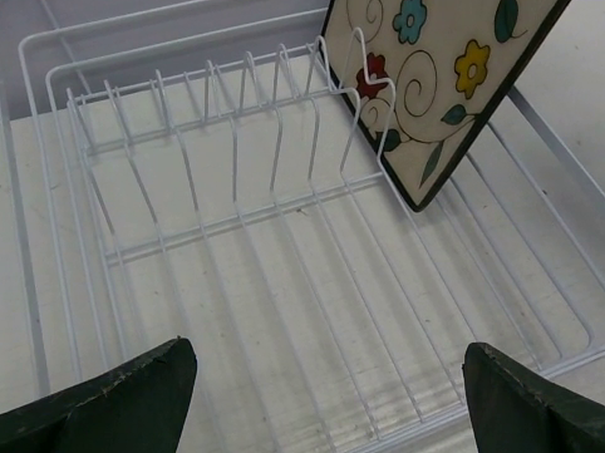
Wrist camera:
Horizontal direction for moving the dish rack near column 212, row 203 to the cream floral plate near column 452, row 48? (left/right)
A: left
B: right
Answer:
B
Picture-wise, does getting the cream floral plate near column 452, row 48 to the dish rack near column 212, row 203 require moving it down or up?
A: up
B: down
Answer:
B
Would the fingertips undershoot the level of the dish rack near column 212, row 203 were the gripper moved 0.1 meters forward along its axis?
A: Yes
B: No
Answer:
A
